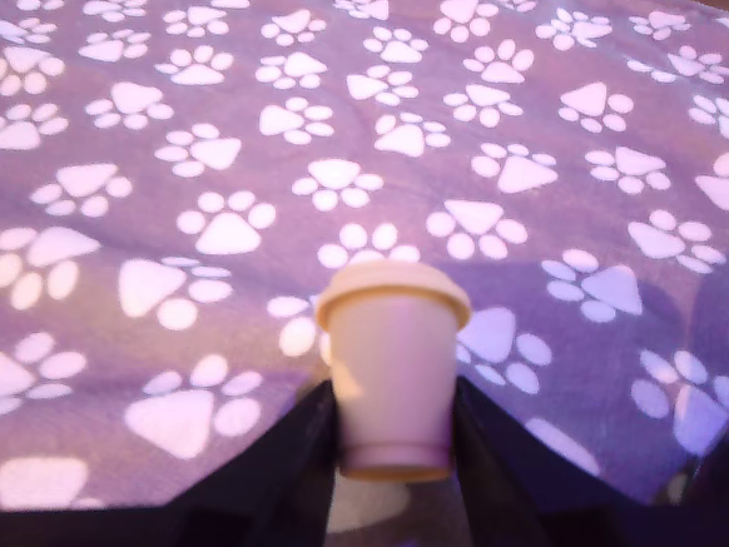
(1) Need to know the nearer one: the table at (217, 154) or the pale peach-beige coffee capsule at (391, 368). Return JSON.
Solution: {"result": "pale peach-beige coffee capsule"}
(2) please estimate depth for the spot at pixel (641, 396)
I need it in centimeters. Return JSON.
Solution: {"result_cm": 15.9}
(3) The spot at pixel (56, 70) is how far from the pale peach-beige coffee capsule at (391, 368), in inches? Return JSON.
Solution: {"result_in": 9.2}
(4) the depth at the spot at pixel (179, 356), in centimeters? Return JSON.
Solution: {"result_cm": 16.0}
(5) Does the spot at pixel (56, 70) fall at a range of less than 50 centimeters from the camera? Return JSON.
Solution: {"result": true}
